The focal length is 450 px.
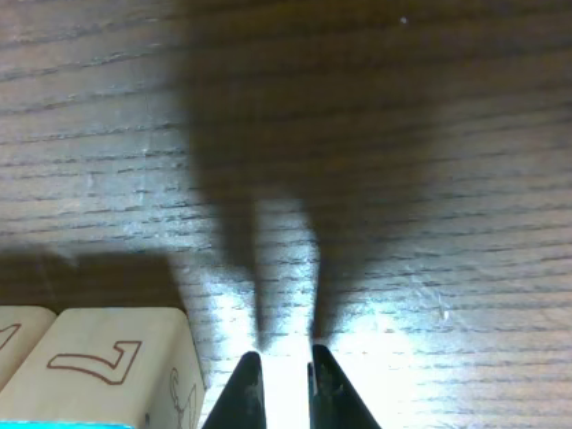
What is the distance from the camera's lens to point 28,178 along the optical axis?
0.281 feet

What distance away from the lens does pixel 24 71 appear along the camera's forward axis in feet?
0.25

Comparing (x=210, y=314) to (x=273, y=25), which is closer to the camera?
(x=273, y=25)

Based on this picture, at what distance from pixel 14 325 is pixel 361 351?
7.7 cm

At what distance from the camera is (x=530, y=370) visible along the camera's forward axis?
10.0 centimetres

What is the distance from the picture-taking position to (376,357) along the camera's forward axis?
10.1 cm

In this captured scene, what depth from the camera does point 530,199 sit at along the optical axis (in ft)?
0.27

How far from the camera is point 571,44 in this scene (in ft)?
0.23

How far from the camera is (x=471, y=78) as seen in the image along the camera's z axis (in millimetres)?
72

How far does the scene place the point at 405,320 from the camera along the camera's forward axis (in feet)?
0.31

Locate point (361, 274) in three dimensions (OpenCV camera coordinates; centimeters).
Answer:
(1.5, 1.2, 9.1)

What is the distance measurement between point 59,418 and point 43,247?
0.119 ft

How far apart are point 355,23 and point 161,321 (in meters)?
0.07

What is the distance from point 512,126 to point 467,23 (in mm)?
19

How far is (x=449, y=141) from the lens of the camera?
7.7cm

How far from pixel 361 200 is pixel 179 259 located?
1.54 inches

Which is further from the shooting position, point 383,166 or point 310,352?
point 310,352

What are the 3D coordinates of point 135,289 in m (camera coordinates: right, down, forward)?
(-0.033, 0.017, 0.097)

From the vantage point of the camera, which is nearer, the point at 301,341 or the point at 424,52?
the point at 424,52

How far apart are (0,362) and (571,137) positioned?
0.372 ft

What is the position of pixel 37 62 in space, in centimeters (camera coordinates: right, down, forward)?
(-4.3, -2.6, 7.5)
